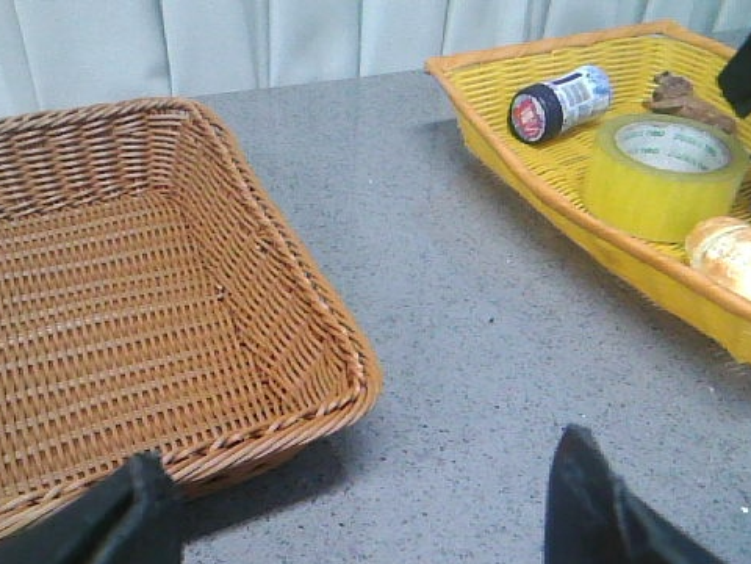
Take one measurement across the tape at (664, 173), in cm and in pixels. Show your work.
Real span ~ 10.2 cm
Edges: (590, 156), (732, 198)
Apparent span = sqrt((732 - 590)**2 + (198 - 156)**2) = 148 px
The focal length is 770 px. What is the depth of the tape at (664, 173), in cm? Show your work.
Distance = focal length * real span / apparent span = 770 * 10.2 / 148 = 53.1 cm
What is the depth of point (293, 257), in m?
0.424
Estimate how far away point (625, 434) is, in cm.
42.6
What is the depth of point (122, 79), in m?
0.683
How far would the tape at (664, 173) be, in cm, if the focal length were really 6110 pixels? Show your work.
Distance = focal length * real span / apparent span = 6110 * 10.2 / 148 = 421.1 cm
